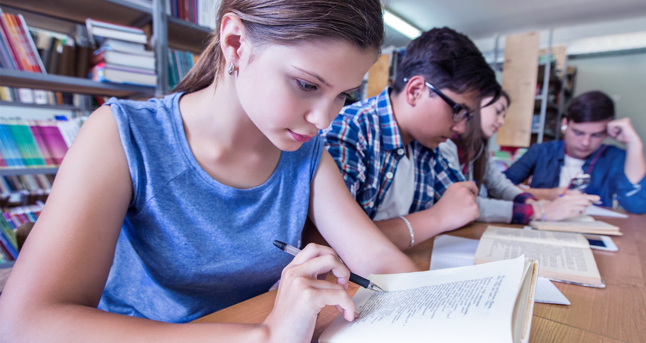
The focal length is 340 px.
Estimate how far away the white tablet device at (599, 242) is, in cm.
111.1
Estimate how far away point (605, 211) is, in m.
1.753
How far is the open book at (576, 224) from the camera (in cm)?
128.7
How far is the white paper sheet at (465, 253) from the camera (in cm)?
90.0
